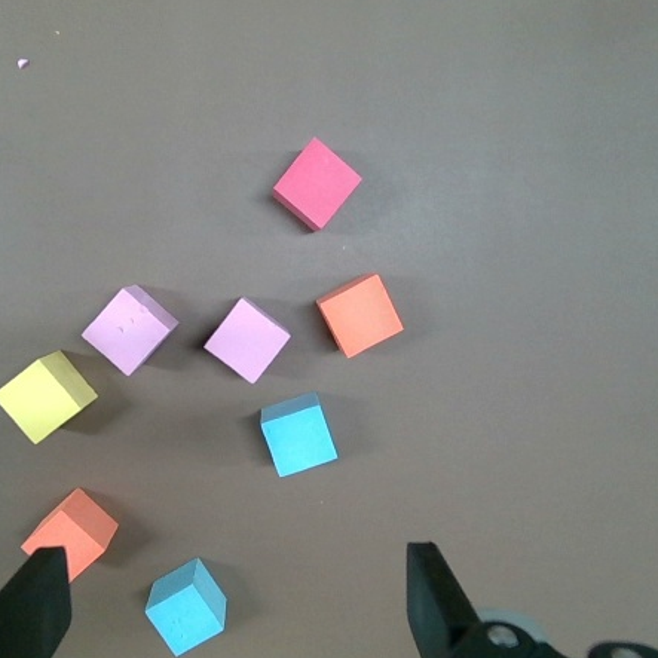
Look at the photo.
(1) With a tolerance of 5 centimetres, is the gripper pointed at the purple block near [248, 339]?
Solution: yes
(2) What's the forward offset of the yellow cube from the fingertips along the tool axis?
Solution: Roughly 38.8 centimetres.
(3) Tell me the sideways distance I'd have to cover to line up with the yellow cube.
Solution: 20.7 centimetres left to line up with the yellow cube.
(4) Estimate how far the pink block near [318, 183] sits to the left or right of the gripper tips.
Solution: Something like 5.3 centimetres right.
(5) Is the pink block near [318, 183] beyond where the jaws end up after a 21 centimetres advance along their pointing direction?
Solution: yes
(6) How deep is the purple block near [248, 339] relative to the fingertips, in the gripper's pointing direction?
Solution: I'd say 38.7 centimetres.
